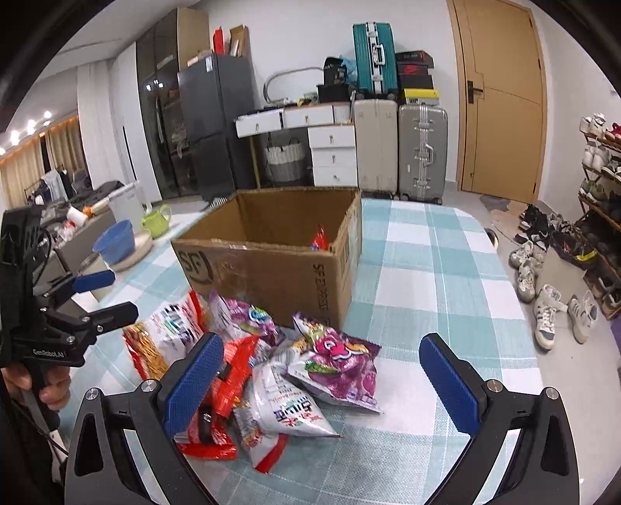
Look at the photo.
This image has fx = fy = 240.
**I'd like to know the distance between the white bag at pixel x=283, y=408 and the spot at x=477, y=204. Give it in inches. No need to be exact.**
Close to 99 inches.

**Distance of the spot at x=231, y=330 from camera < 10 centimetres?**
No

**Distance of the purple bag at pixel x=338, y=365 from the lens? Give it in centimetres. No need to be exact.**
19 centimetres from the camera.

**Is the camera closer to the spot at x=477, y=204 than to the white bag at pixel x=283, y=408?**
No

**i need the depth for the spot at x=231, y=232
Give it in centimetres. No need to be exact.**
Looks like 38 centimetres.

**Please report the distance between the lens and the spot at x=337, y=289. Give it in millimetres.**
Looks like 227 millimetres.

